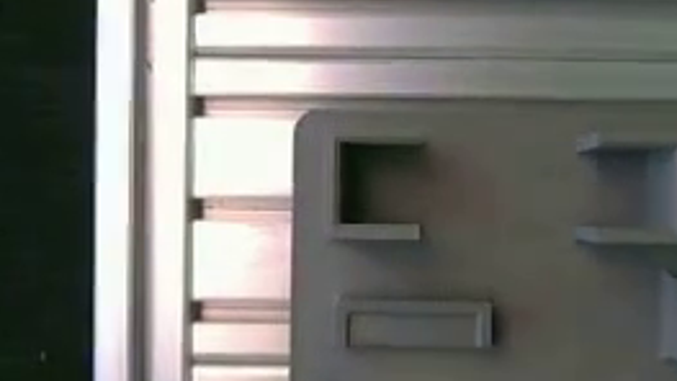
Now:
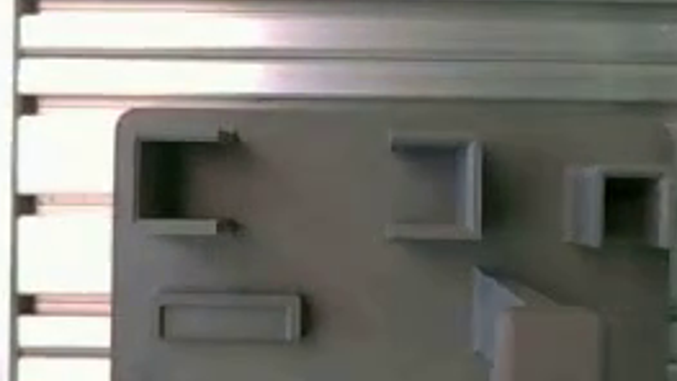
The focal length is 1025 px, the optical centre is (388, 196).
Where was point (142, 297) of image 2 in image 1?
[325, 303]
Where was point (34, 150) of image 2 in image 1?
[207, 153]
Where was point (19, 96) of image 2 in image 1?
[192, 97]
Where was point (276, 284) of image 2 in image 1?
[463, 290]
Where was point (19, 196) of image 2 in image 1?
[192, 200]
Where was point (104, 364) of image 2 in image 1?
[278, 372]
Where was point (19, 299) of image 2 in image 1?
[191, 306]
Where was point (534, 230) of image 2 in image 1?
out of view
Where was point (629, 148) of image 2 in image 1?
out of view
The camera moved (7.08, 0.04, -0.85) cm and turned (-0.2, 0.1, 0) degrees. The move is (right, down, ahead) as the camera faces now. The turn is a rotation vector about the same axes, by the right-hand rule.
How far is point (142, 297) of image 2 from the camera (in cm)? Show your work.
In image 1: (325, 303)
Lens distortion: small
With the camera's turn undone = (325, 303) rotated by (0.2, -0.1, 0) degrees = (323, 299)
Disparity in x = 323 − 142 = 181 px
Pixels from centre = 323 − 388 = -65 px
Depth = (focal length × move right − pixels from centre × move ahead) ÷ disparity = (1025 × 7.08 − (-65) × (-0.85)) ÷ 181 = (7257 − 55.25) ÷ 181 = 7201.75 ÷ 181 = 39.8 cm
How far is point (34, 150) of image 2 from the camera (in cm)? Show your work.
In image 1: (207, 153)
Lens distortion: small
With the camera's turn undone = (207, 153) rotated by (0.2, -0.1, 0) degrees = (205, 149)
Disparity in x = 205 − 34 = 171 px
Pixels from centre = 205 − 388 = -183 px
Depth = (focal length × move right − pixels from centre × move ahead) ÷ disparity = (1025 × 7.08 − (-183) × (-0.85)) ÷ 171 = (7257 − 155.55) ÷ 171 = 7101.45 ÷ 171 = 41.5 cm
